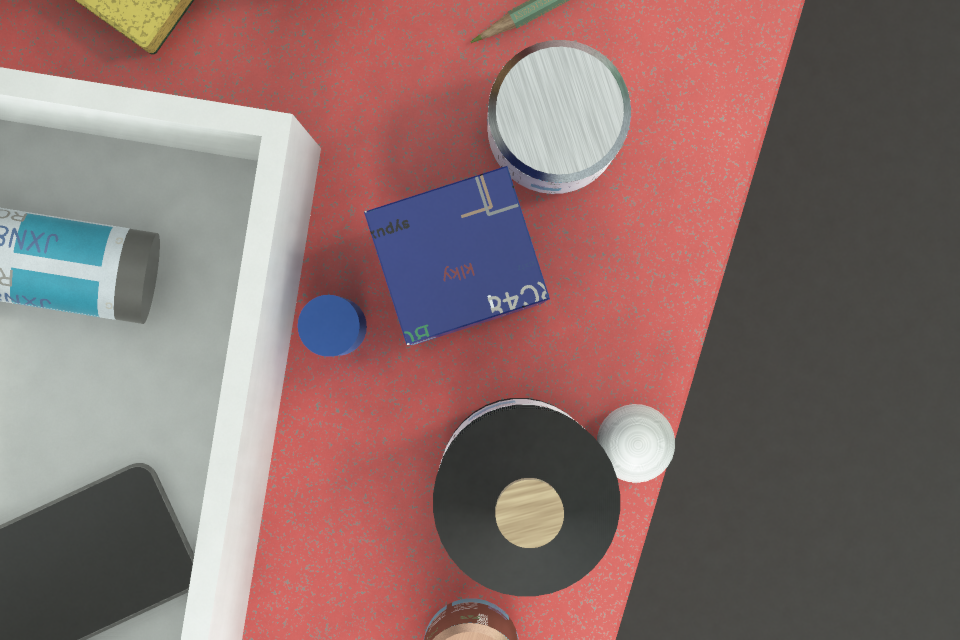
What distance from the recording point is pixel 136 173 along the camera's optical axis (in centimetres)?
144.4

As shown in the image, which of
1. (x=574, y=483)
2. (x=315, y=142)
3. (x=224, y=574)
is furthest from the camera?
(x=315, y=142)

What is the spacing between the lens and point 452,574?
56.91 inches

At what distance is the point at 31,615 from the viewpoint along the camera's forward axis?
1434mm

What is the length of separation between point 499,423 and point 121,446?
31.7 cm

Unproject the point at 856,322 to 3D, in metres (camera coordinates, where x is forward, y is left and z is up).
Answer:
(2.081, -0.302, -0.002)

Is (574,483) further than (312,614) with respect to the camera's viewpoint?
No

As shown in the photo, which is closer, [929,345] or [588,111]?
[588,111]

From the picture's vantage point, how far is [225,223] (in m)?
1.444

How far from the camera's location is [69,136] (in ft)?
4.739

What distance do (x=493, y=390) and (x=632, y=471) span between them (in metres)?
0.094

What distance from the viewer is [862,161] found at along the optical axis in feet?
6.830

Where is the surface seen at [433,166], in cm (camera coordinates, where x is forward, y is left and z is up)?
(144.7, 2.6, 8.6)

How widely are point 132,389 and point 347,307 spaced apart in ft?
0.513

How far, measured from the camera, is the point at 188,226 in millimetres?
1444

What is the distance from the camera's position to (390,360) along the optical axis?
144.6cm

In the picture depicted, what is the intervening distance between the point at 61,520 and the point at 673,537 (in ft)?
2.476
